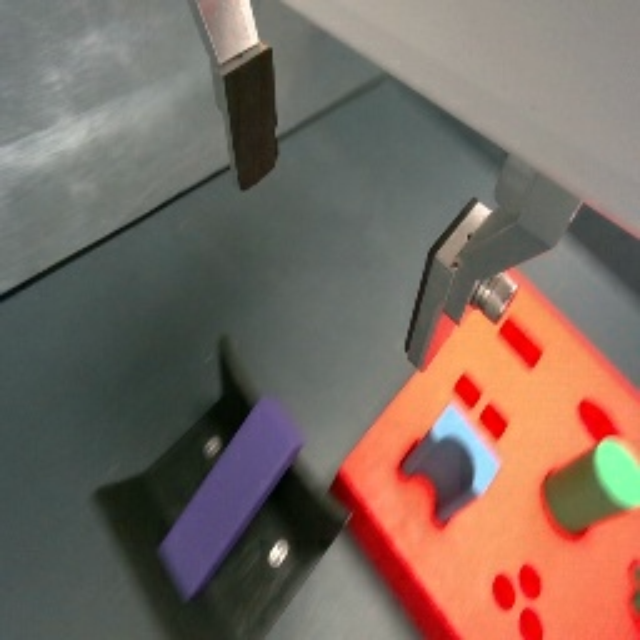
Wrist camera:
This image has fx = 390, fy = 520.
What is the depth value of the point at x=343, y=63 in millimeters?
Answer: Approximately 517 millimeters.
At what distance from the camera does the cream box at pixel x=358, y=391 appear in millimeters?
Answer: No cream box in view, so I can't say.
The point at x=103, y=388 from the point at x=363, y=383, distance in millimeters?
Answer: About 217 millimeters apart.
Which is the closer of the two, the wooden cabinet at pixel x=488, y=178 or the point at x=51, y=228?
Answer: I can't find the wooden cabinet in this picture.
